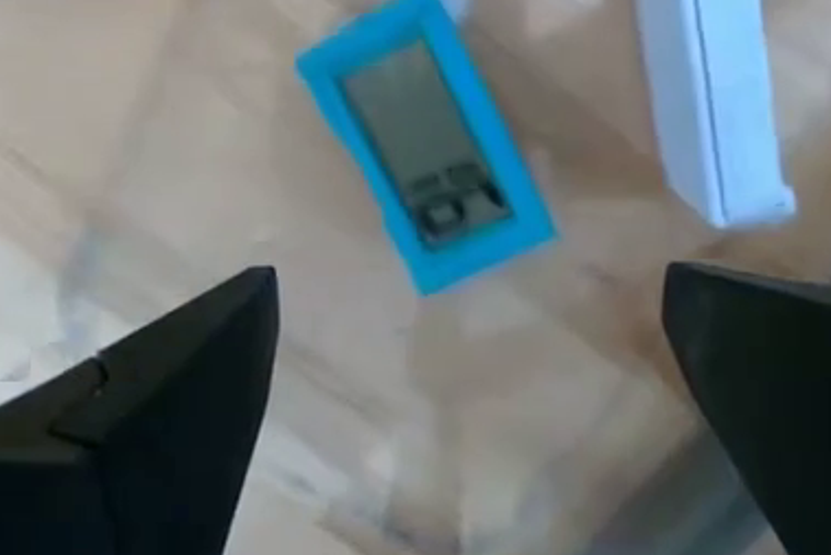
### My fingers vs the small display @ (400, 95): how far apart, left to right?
left: 1.4 cm

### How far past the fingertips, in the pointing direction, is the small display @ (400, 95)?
6.2 cm

